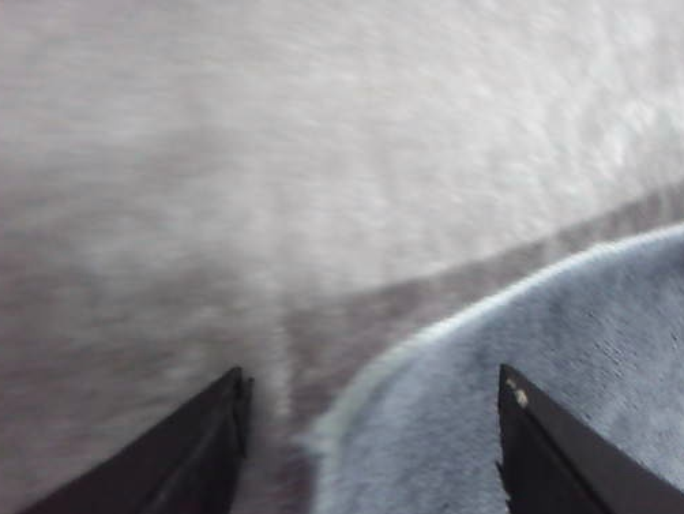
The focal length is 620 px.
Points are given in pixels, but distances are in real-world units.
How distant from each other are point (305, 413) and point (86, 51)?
0.283 feet

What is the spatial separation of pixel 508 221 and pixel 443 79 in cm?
4.7

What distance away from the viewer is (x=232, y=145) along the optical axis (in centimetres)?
13.5

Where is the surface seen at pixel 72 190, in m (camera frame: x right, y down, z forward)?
(-0.049, -0.012, 0.115)

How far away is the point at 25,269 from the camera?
110mm

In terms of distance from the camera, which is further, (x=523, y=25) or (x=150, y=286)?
(x=523, y=25)

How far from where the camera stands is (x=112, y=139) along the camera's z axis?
0.120 m

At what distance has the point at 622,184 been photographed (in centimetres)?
22.9

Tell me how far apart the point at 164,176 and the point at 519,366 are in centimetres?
11.7

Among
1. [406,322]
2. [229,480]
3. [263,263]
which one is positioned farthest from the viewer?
[406,322]

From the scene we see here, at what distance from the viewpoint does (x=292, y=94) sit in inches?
5.70

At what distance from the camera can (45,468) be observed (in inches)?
4.28

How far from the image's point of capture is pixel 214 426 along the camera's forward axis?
10.0cm

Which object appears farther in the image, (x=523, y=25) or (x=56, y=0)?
(x=523, y=25)

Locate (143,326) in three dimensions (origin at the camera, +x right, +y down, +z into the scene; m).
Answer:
(-0.038, 0.013, 0.120)

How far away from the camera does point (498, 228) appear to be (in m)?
0.184

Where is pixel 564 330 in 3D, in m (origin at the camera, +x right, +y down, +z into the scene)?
(0.072, 0.024, 0.199)

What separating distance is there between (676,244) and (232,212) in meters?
0.189

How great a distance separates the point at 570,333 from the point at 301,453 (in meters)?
0.106

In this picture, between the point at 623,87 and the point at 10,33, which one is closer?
the point at 10,33

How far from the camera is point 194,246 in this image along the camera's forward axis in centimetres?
12.7

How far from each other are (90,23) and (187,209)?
39 millimetres

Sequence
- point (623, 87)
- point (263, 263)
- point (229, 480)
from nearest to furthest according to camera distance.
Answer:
point (229, 480) → point (263, 263) → point (623, 87)
